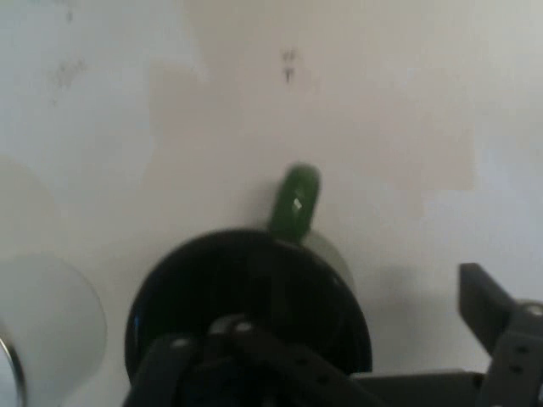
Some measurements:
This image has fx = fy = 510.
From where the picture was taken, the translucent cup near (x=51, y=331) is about 9.4in away.
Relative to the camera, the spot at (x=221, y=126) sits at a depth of 10.3in.
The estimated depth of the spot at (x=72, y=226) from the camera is 11.1in.
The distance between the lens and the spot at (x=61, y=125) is 10.9in.
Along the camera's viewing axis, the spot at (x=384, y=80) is 9.7in out.
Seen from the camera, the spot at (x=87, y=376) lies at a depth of 11.0in.
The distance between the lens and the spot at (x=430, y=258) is 10.0in.
